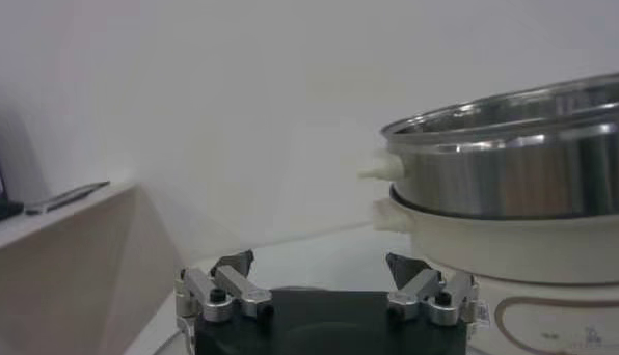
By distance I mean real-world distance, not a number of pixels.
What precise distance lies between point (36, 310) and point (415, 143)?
38.01 inches

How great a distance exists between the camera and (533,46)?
0.663m

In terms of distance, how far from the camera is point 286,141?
71.3 cm

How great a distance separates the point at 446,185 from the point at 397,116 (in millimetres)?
447

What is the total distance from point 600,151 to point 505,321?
148 millimetres

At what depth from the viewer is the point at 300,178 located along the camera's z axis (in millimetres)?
726

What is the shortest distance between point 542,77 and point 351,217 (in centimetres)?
47.2

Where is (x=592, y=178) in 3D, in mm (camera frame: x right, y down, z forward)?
(182, 0, 218)

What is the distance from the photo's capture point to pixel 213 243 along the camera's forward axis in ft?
2.493

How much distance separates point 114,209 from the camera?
0.751 meters

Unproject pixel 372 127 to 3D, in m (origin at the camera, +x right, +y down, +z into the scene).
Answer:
(0.129, -0.103, 0.702)

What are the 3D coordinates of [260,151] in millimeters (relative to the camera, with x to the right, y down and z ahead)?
(-104, -56, 719)

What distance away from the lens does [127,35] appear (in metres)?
0.684

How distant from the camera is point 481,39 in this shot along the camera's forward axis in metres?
0.666

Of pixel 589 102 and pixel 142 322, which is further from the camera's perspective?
pixel 142 322

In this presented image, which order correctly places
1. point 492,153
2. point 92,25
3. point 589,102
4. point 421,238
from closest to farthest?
point 492,153, point 421,238, point 589,102, point 92,25

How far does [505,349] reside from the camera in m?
0.280

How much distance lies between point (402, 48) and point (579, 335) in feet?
1.861

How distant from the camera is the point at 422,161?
291 millimetres

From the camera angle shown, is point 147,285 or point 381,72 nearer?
point 381,72

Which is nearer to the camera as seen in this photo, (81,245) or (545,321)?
(545,321)

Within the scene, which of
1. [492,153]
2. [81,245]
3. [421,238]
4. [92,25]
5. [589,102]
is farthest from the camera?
[81,245]

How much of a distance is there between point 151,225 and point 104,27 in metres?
0.423
